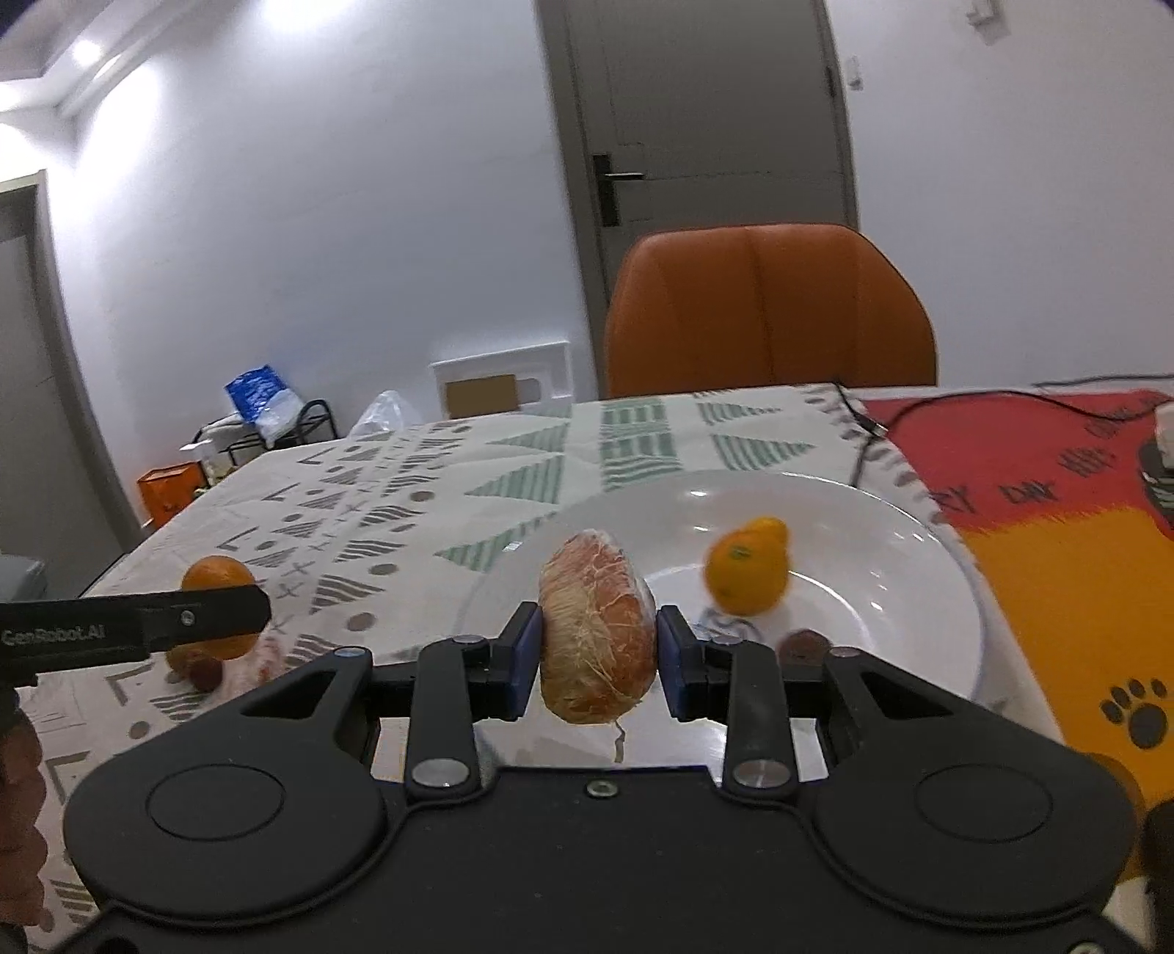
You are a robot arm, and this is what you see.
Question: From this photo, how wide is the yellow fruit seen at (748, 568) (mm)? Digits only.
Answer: 37

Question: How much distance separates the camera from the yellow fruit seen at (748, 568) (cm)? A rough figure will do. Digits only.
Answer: 23

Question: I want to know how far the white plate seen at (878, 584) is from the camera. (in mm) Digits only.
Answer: 221

